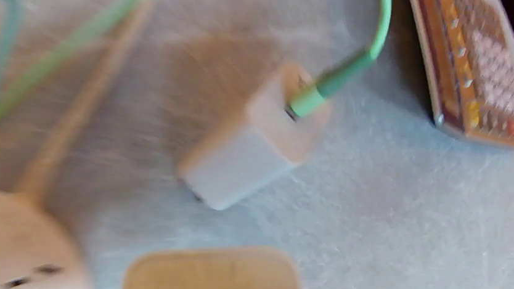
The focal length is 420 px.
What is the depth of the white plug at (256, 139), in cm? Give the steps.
Physical span: about 2.8 cm
Edges: (233, 114), (286, 171)
Span in pixels = sqrt((286 - 233)^2 + (171 - 114)^2) = 78 px
Depth = focal length * physical span / span in pixels = 420 * 2.8 / 78 = 15.1 cm
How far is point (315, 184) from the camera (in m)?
0.22
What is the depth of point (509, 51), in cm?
28.2
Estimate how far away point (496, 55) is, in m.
0.27
